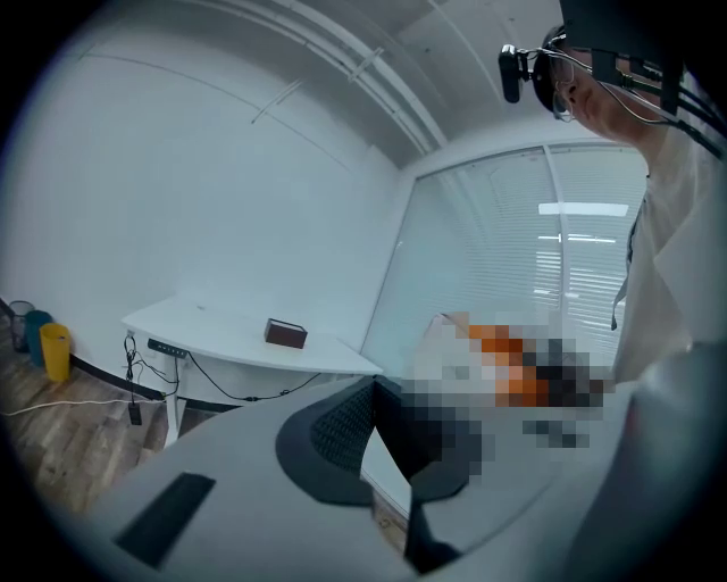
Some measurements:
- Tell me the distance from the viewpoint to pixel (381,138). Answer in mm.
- 1535 mm
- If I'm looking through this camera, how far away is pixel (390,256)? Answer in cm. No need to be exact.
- 141 cm
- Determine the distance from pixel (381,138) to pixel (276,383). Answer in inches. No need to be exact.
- 103 in
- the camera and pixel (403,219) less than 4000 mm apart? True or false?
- True
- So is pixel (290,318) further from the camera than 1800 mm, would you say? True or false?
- False
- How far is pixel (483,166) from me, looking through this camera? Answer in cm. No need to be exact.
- 100 cm
